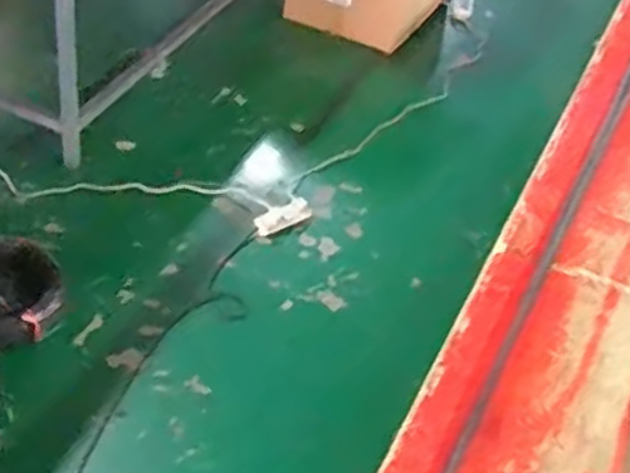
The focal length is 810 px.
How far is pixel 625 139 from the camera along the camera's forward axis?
1.484 m

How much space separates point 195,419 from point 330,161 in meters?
1.064

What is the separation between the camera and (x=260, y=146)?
261.8 centimetres

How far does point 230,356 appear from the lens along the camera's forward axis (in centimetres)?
192.5

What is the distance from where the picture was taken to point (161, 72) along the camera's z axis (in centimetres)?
280.3

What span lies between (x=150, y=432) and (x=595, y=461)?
1.031m

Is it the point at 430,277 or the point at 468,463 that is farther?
the point at 430,277

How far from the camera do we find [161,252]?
2147 millimetres

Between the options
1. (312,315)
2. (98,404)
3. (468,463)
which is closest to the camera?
(468,463)

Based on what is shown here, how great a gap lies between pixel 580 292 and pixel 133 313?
113.3 cm

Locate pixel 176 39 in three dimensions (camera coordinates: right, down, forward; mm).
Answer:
(-466, -661, 2686)

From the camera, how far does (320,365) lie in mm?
1972

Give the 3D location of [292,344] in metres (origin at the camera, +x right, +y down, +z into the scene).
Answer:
(-0.060, 0.262, 1.990)

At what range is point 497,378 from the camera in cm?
102.3

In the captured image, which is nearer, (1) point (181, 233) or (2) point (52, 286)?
(2) point (52, 286)

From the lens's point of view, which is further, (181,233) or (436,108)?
(436,108)

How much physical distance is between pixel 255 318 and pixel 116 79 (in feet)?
3.189

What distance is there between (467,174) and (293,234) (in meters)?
0.671

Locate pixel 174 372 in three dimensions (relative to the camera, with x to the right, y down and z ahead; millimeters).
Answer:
(-329, 318, 1861)

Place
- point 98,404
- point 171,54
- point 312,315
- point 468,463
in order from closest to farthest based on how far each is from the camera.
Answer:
point 468,463, point 98,404, point 312,315, point 171,54

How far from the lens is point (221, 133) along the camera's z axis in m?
2.619

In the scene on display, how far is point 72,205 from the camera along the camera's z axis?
2216 mm

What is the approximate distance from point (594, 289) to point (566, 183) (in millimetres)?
226
